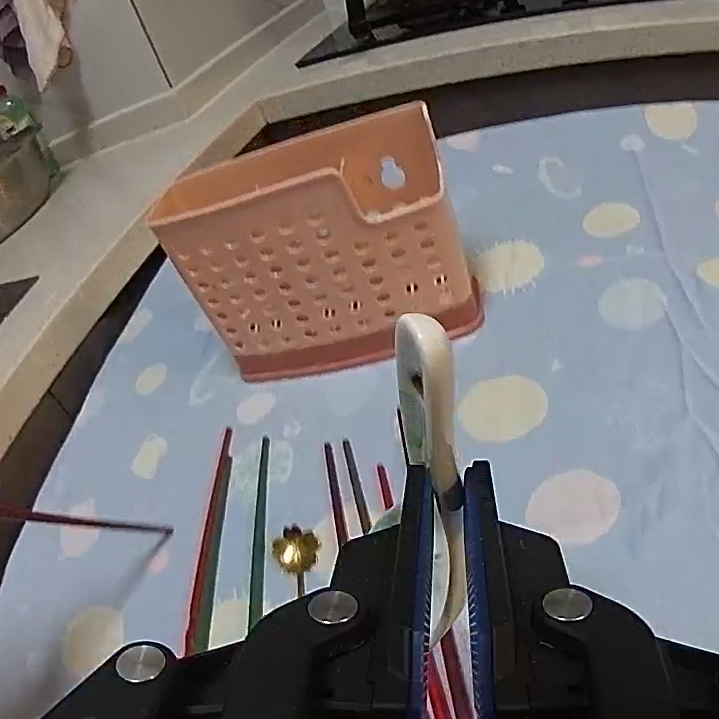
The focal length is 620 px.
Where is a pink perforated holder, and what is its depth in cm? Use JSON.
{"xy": [304, 244], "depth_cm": 36.0}
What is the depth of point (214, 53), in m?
0.918
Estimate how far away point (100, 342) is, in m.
0.559
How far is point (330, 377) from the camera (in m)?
0.423
